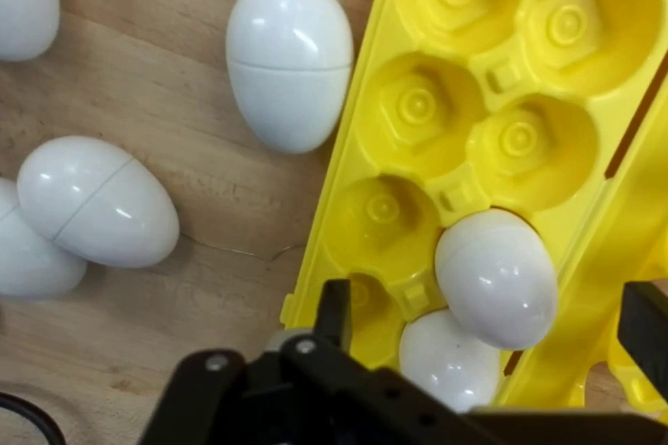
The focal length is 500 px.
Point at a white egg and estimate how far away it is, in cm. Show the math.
Location: (94, 199)
Edge pixels: (74, 253), (126, 152)
Size in pixels = sqrt((126 - 74)^2 + (253 - 152)^2) = 114 px
Actual size: about 4.4 cm
Distance = focal length * actual size / size in pixels = 500 * 4.4 / 114 = 19.3 cm
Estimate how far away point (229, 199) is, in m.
0.230
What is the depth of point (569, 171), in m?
0.204
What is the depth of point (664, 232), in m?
0.222
